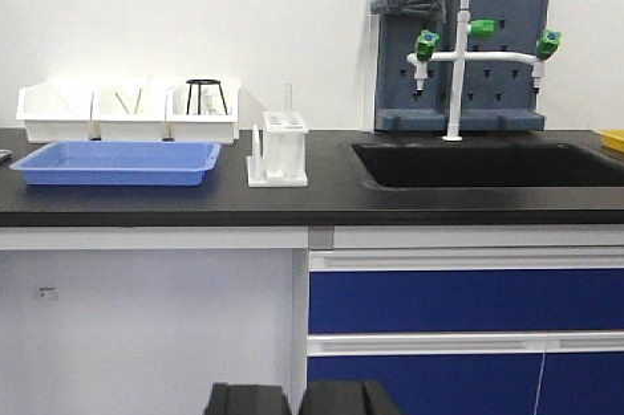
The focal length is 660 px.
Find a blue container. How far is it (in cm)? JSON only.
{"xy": [98, 155], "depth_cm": 128.7}
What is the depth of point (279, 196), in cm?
104.1
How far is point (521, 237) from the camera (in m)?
1.013
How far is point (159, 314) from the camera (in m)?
1.425
